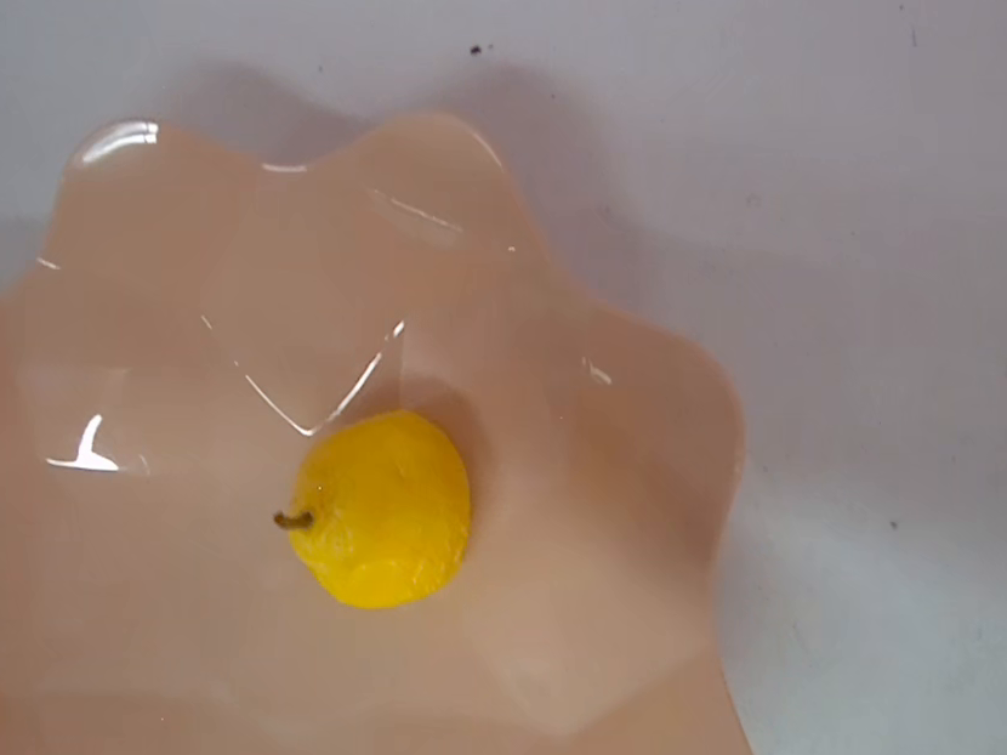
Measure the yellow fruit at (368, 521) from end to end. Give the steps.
True size ≈ 5.1 cm
Edges: (304, 564), (462, 461)
Size in pixels = √((462 − 304)² + (564 − 461)²) = 189 px
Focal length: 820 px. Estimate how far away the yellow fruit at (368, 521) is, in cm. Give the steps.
Distance from the camera = focal length × true size / size in pixels = 820 × 5.1 / 189 = 22.1 cm
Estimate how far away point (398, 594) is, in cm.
22.6
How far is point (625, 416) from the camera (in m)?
0.214
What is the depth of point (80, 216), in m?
0.235
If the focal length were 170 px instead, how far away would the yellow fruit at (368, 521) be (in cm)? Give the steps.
Distance from the camera = focal length × true size / size in pixels = 170 × 5.1 / 189 = 4.6 cm
